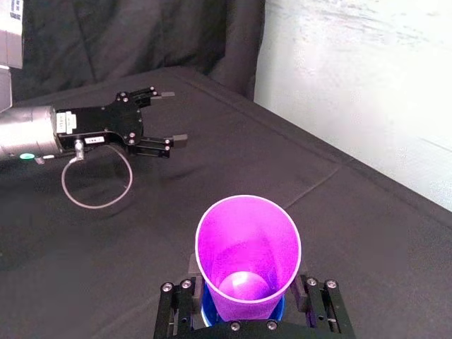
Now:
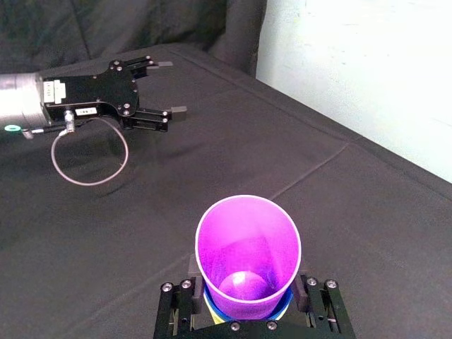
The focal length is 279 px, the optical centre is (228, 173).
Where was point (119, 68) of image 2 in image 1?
[125, 99]
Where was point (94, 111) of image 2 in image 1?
[102, 140]
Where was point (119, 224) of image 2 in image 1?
[123, 244]
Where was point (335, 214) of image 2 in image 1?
[328, 235]
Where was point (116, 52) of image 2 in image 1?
[121, 76]
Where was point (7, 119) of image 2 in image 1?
[23, 148]
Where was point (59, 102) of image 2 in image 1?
[70, 132]
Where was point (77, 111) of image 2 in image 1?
[86, 140]
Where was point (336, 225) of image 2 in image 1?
[328, 246]
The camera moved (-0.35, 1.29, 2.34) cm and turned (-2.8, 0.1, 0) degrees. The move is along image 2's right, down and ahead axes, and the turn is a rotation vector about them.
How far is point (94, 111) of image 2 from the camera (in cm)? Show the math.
In image 1: (102, 140)
Lens distortion: small
With the camera's turn undone = (102, 140) rotated by (2.8, -0.1, 0) degrees = (101, 126)
Parallax in y = 126 - 111 = 15 px
Pixels from centre = 126 - 173 = -47 px
Depth = (focal length * move down - pixels from centre * move ahead) / parallax = (279 * 1.29 - (-47) * 2.34) / 15 = (359.91 - (-109.98)) / 15 = 469.89 / 15 = 31.3 cm
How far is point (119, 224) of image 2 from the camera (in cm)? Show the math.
In image 1: (123, 244)
Lens distortion: small
With the camera's turn undone = (123, 244) rotated by (2.8, -0.1, 0) degrees = (124, 230)
Parallax in y = 230 - 224 = 6 px, too small to triangulate
Depth by eye ≈ 33.5 cm
